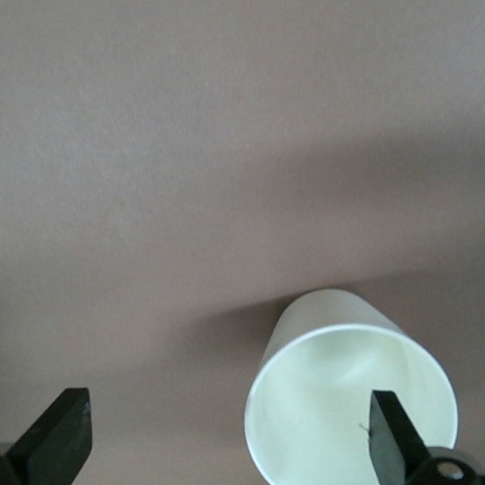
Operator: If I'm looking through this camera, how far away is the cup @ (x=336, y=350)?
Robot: approx. 0.250 m
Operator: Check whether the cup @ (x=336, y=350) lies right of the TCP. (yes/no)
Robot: yes
